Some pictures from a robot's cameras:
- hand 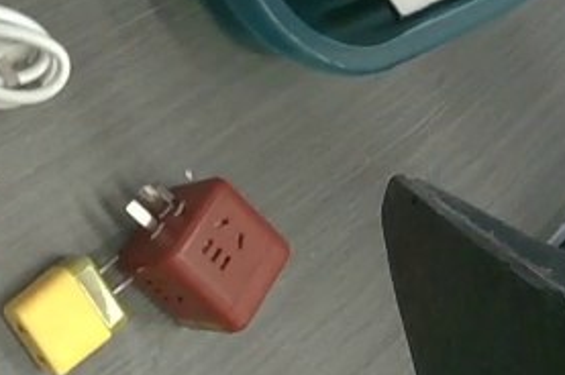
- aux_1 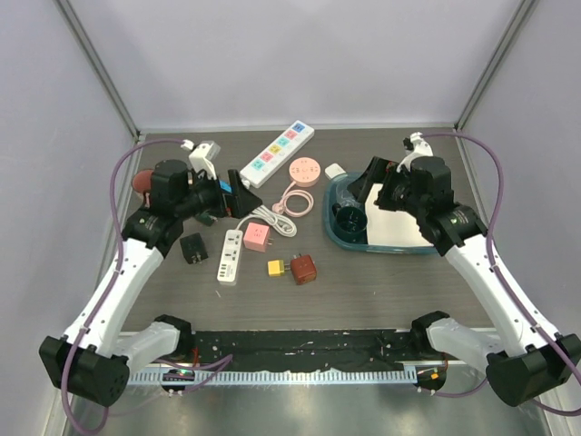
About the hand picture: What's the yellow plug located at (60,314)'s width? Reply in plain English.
The yellow plug located at (60,314) has a width of 4.7 cm.
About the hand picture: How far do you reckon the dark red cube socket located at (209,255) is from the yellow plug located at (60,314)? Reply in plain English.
The 3D distance between the dark red cube socket located at (209,255) and the yellow plug located at (60,314) comes to 7.5 cm.
